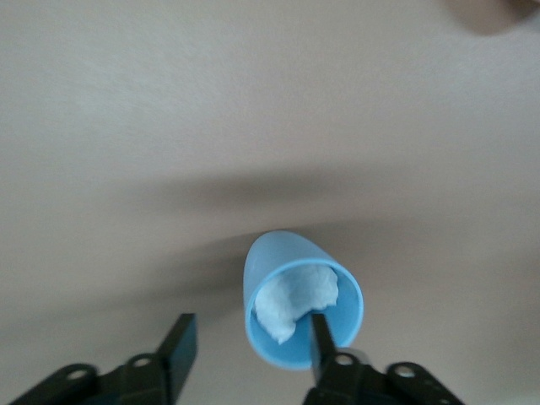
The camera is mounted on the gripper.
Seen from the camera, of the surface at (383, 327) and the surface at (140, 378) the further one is the surface at (383, 327).
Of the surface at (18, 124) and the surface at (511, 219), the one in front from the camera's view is the surface at (18, 124).
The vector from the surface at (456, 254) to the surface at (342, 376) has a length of 12.2in.
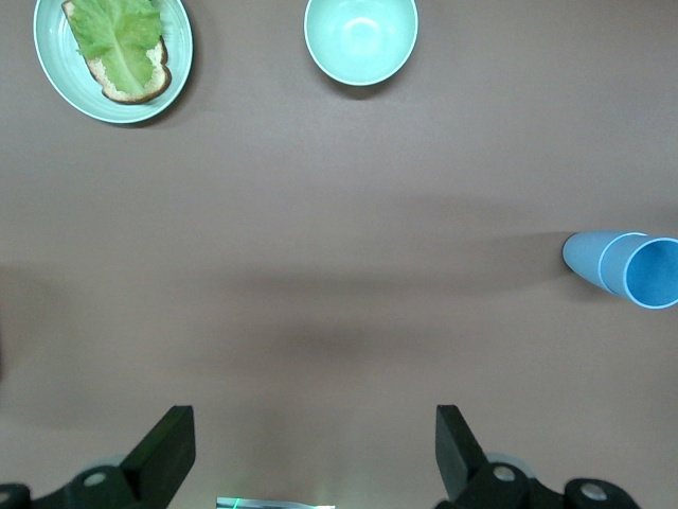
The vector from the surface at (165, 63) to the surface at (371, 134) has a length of 11.2in.
